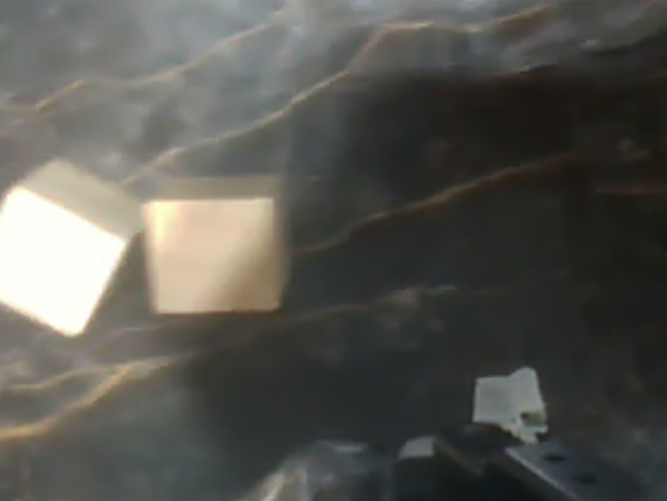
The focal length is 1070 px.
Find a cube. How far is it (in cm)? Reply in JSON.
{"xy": [67, 222], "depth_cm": 26.2}
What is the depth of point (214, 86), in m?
0.29
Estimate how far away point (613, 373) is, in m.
0.31
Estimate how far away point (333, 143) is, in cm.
29.1
